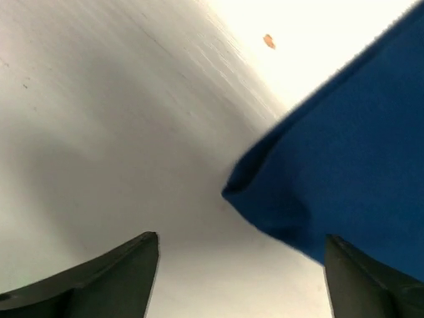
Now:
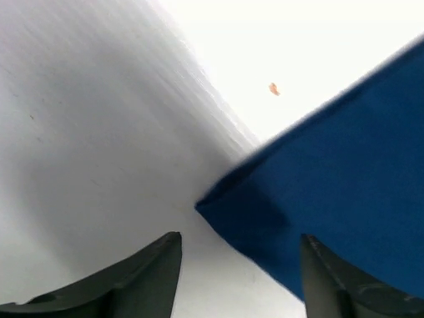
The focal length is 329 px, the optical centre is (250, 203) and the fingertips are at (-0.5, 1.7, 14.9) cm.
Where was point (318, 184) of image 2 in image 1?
[338, 154]
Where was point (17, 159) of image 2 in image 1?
[24, 145]
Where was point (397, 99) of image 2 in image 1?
[419, 54]
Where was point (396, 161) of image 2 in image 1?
out of view
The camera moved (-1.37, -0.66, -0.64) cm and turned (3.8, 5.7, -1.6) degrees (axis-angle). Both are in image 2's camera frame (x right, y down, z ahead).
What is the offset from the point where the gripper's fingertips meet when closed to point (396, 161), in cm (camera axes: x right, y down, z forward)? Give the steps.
Match in image 1: out of view, so can't triangulate
Depth by eye ~ 16.6 cm
Right of the camera = (x - centre x) * depth / focal length = (396 - 250) * 16.6 / 329 = 7.4 cm
Down from the camera = (y - centre y) * depth / focal length = (161 - 203) * 16.6 / 329 = -2.1 cm
From the fingertips = (right, down, depth) - fingertips = (7.4, -2.1, 16.6) - (-0.5, 1.7, 14.9) = (7.9, -3.8, 1.7) cm
Would closing now pinch that exact spot? no
